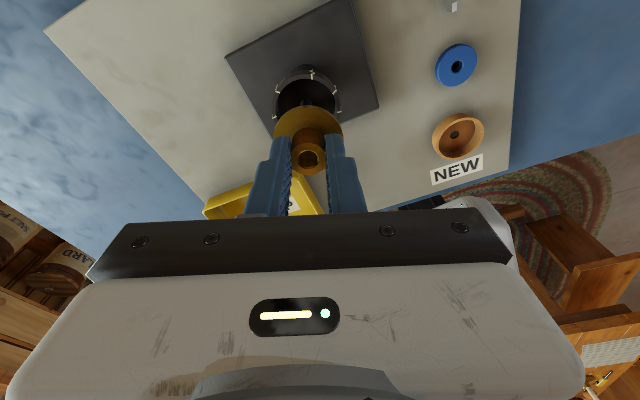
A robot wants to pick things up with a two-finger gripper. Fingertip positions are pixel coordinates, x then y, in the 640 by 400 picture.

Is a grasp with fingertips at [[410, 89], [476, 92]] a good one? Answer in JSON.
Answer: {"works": false, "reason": "slips"}

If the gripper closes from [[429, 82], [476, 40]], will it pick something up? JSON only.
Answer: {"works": true}

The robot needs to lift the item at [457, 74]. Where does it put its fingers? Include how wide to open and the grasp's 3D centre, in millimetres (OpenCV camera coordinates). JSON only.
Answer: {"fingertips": [[434, 93], [475, 32]], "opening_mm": 63, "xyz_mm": [142, -143, 270]}

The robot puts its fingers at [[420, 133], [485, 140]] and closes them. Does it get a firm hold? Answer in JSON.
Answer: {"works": true}

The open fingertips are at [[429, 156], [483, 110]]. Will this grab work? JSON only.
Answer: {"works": true}

